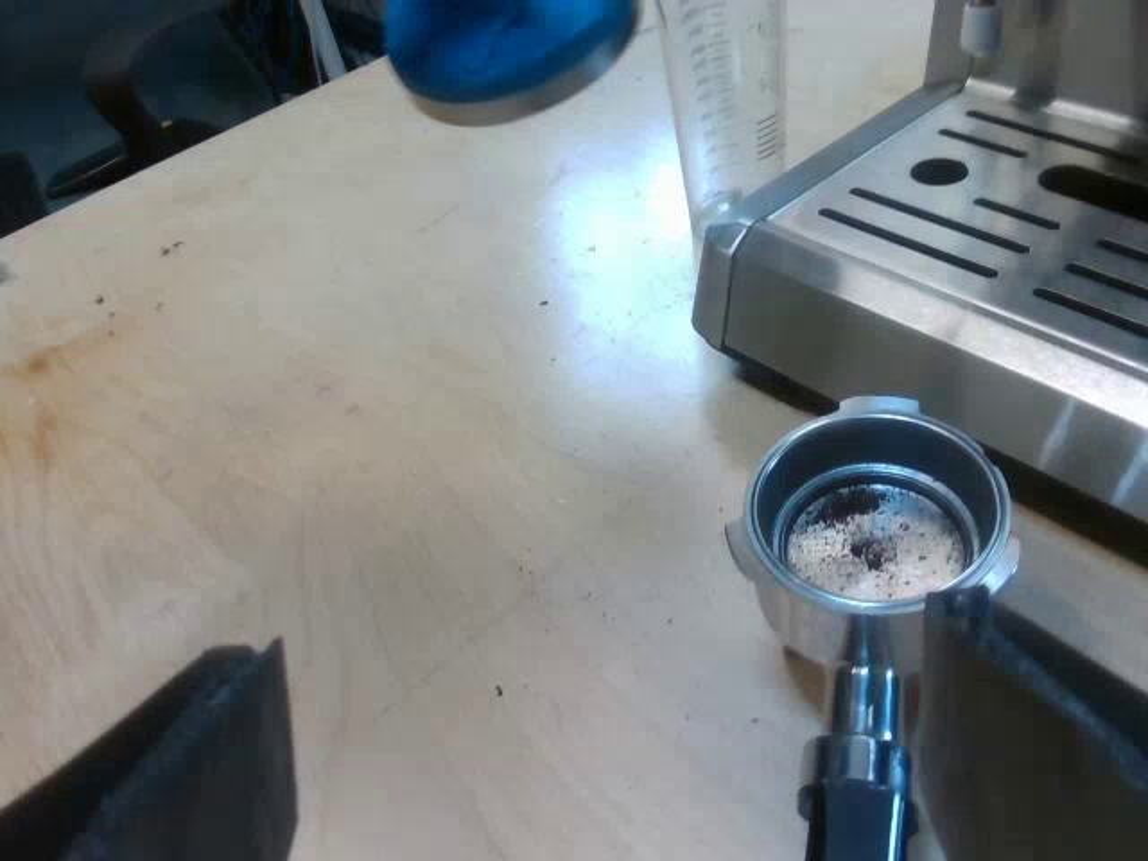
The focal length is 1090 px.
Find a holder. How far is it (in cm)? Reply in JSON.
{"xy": [879, 531], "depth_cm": 27.3}
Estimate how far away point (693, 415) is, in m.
0.386
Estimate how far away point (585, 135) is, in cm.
56.0
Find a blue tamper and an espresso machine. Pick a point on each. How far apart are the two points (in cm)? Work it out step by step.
Blue tamper: pixel (512, 52), depth ~ 19.8 cm
Espresso machine: pixel (951, 289), depth ~ 32.1 cm
Offset in the image plane ~ 12.2 cm
Depth offset = 32.1 - 19.8 = 12.3 cm
Distance = sqrt(offset in the image plane**2 + depth offset**2) = sqrt(12.2**2 + 12.3**2) = 17.3 cm
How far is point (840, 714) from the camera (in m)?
0.251
